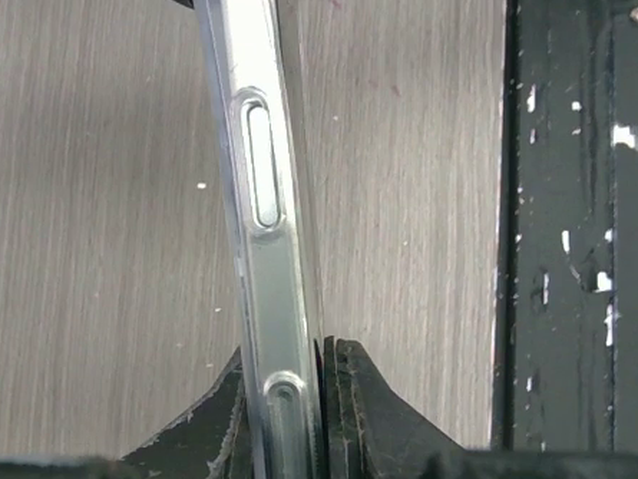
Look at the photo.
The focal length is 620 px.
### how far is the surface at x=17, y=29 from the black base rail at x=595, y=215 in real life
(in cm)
I'd say 40.2 cm.

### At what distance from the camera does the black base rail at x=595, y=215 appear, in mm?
Approximately 392 mm.

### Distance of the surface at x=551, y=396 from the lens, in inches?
It's about 14.7 in away.

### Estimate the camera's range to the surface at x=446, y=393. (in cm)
I'd say 37.6 cm.

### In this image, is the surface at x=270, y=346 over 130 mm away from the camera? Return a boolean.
False

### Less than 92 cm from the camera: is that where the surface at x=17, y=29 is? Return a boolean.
True

